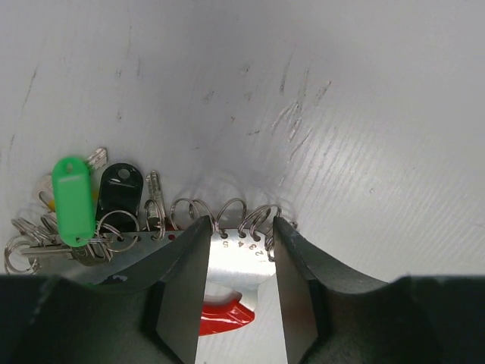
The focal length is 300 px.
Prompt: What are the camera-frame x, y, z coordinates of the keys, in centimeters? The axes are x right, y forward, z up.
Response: (-10.3, 17.2, -3.7)

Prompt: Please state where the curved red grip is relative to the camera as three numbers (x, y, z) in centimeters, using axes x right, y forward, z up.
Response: (-1.3, 19.3, -8.5)

